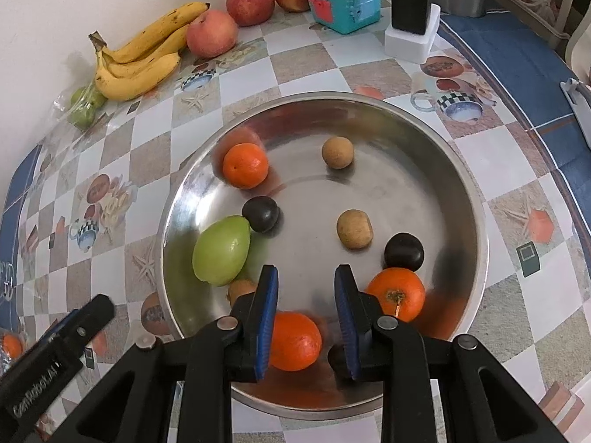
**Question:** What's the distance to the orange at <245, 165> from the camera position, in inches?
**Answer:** 7.8 inches

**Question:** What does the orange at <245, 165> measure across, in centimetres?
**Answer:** 3.6 centimetres

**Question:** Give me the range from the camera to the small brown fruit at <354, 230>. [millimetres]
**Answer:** 170 millimetres

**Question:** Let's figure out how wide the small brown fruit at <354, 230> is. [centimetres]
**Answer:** 2.3 centimetres

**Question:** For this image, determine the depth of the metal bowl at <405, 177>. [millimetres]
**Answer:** 194 millimetres

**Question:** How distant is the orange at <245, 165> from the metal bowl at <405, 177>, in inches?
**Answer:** 4.8 inches

